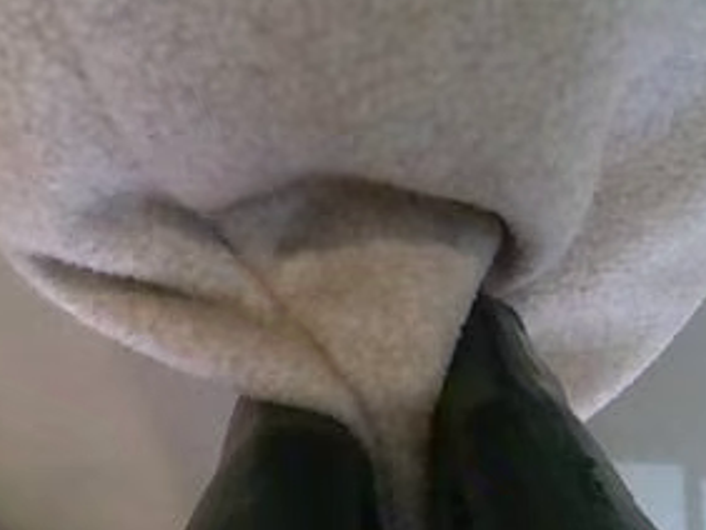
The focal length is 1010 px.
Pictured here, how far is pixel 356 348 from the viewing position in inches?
2.85

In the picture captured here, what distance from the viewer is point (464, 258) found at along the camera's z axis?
0.075 metres

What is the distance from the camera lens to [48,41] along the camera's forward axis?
2.50 inches

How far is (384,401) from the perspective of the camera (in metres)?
0.072

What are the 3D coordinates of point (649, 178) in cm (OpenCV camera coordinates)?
(2.5, -0.7, 9.0)

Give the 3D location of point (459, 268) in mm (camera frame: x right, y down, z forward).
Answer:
(7, 0, 74)

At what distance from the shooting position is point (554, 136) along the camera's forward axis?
7.4cm

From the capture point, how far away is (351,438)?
0.232 feet

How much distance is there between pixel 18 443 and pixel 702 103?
396 mm

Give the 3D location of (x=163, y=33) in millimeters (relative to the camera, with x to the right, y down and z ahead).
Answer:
(-12, -14, 62)

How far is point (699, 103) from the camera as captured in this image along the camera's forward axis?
8.4 centimetres

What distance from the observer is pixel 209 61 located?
0.211 feet

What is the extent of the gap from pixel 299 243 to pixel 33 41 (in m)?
0.023

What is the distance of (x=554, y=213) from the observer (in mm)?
80
